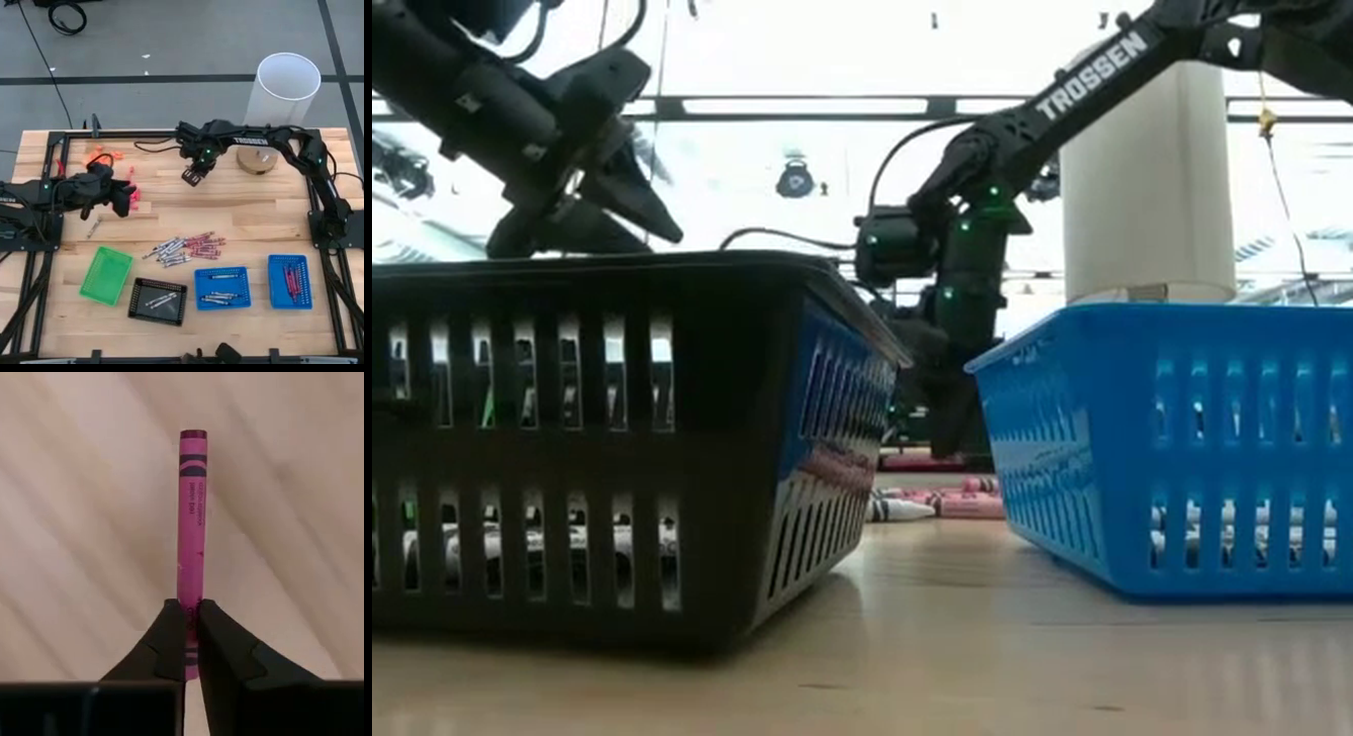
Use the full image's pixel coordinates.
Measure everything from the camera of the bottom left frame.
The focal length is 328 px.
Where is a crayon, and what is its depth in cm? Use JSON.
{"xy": [192, 523], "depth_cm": 9.6}
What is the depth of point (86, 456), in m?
0.121
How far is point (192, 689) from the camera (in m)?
0.136
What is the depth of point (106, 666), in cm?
13.9
